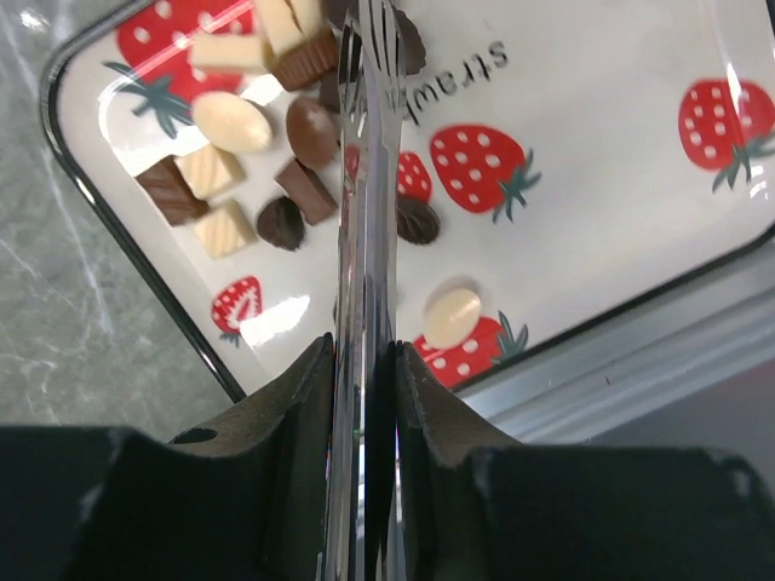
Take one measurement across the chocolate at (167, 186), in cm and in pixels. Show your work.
Actual size ≈ 3.3 cm
Edges: (152, 166), (192, 219)
Size in the image = √((192 − 152)² + (219 − 166)²) = 66 px
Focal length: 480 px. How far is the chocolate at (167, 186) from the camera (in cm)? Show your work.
Depth = focal length × actual size / size in the image = 480 × 3.3 / 66 = 24.0 cm
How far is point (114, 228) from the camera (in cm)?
25.7
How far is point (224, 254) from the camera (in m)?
0.262
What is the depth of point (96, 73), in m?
0.238
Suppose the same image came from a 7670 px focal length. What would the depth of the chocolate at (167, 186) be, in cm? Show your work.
Depth = focal length × actual size / size in the image = 7670 × 3.3 / 66 = 383.5 cm
